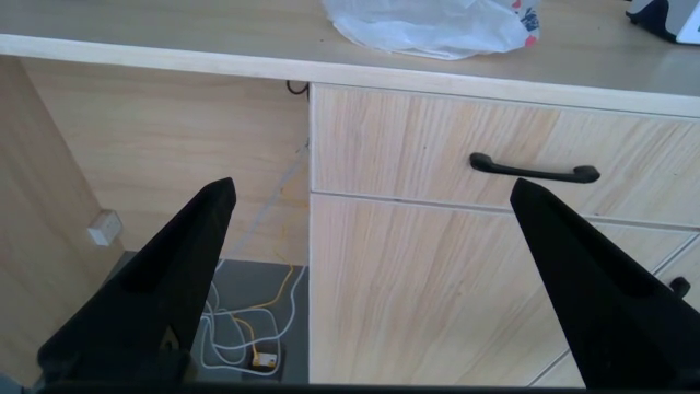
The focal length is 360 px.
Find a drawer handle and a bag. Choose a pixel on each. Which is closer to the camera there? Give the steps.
Drawer handle: pixel (584, 175), depth ≈ 35.8 cm
Bag: pixel (441, 29), depth ≈ 30.9 cm
Comparison: 30.9 < 35.8
Closer: bag
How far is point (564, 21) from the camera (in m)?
0.428
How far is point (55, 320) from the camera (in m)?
1.005
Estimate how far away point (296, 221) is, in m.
1.133
